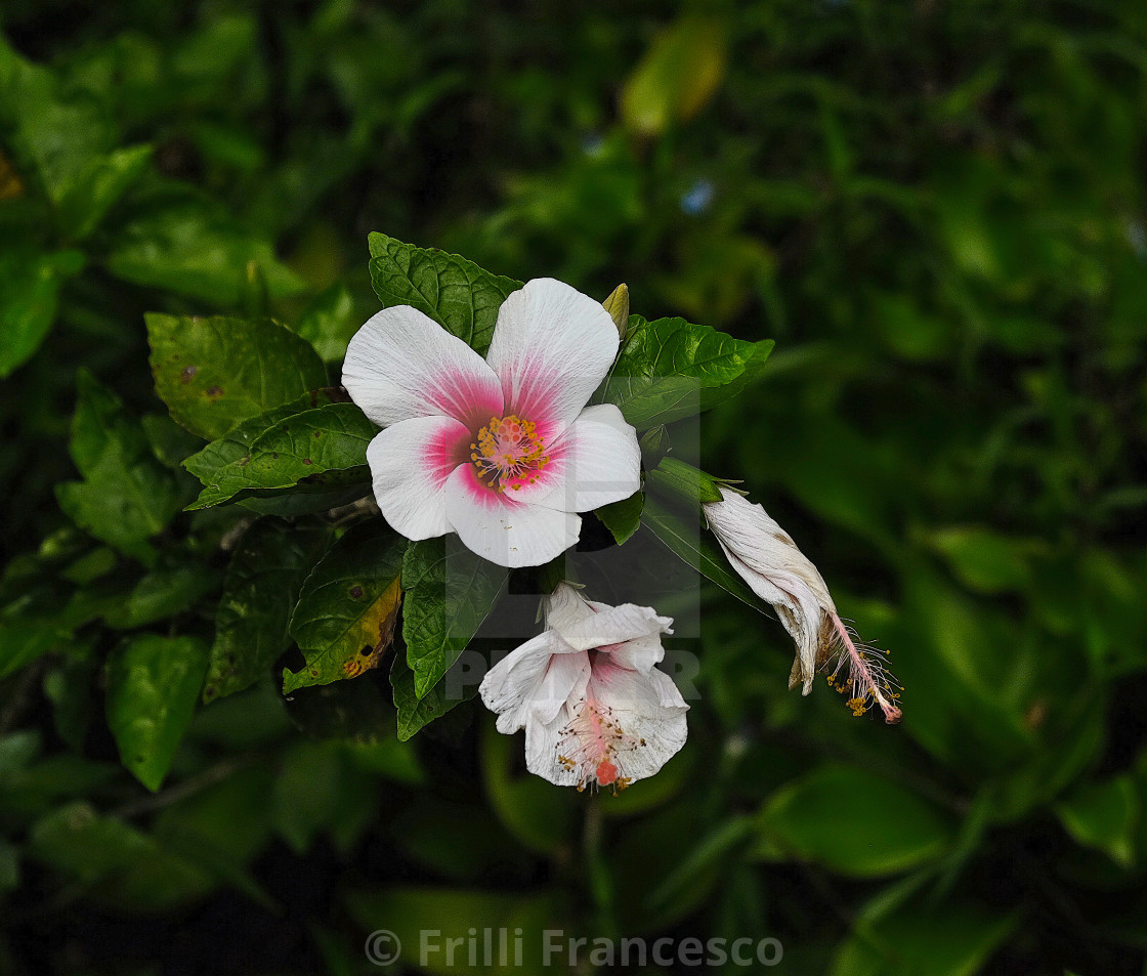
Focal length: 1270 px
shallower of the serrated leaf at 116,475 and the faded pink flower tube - The faded pink flower tube
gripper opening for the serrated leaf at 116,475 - 0.035 metres
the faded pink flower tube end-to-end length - 0.077 metres
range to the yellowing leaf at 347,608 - 0.337 metres
